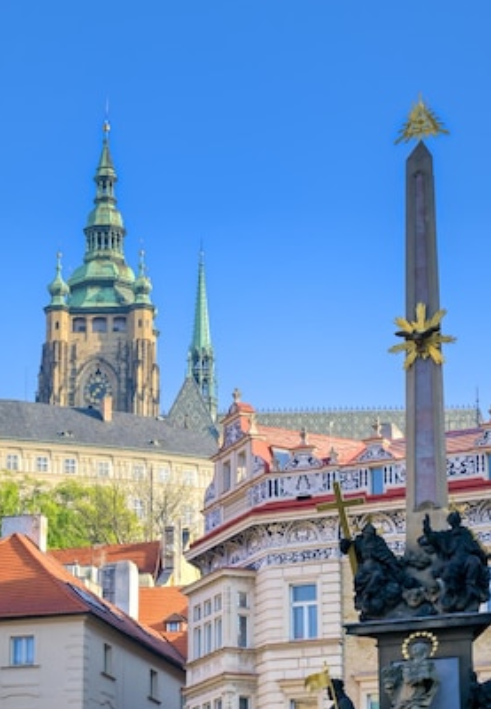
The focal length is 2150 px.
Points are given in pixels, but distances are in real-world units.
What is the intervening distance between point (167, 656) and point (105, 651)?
15.9 ft

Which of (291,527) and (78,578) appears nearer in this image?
(291,527)

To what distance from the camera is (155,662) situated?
6195 centimetres

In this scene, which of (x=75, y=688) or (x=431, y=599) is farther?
(x=75, y=688)

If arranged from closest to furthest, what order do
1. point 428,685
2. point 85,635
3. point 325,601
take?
point 428,685, point 325,601, point 85,635

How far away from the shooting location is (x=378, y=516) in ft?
156

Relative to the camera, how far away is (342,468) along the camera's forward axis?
48.5 meters

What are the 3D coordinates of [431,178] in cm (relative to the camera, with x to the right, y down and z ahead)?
(275, -261, 3184)

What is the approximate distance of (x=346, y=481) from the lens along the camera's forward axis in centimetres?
4860

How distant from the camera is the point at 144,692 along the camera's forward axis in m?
61.0

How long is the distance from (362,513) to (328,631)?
8.90 ft

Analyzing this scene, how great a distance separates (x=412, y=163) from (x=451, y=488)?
1635 centimetres

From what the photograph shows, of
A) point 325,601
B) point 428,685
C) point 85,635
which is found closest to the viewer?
point 428,685

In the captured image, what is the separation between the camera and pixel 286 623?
4806 centimetres

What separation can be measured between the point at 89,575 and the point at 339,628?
24340 millimetres

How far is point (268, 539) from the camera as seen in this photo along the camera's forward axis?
49.0 meters

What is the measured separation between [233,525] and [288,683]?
4.35 m

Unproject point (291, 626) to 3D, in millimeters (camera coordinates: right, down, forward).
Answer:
(1025, 6059, 48036)

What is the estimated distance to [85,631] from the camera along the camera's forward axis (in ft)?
185

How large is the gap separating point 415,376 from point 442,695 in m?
4.85

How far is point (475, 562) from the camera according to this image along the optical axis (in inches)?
1095

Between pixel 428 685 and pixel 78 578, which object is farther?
pixel 78 578

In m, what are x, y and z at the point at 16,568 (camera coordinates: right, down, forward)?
(-6.35, 5.94, 59.74)
